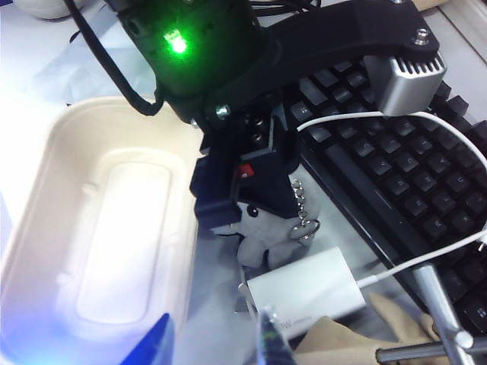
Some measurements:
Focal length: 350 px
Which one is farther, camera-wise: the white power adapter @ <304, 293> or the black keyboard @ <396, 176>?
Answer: The farther one is the black keyboard.
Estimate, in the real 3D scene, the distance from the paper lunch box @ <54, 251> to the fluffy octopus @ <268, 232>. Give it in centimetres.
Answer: Roughly 15.2 cm in a straight line.
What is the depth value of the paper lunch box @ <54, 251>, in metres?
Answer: Estimated at 0.246 m.
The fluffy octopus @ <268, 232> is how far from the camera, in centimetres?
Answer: Depth: 23.5 cm.
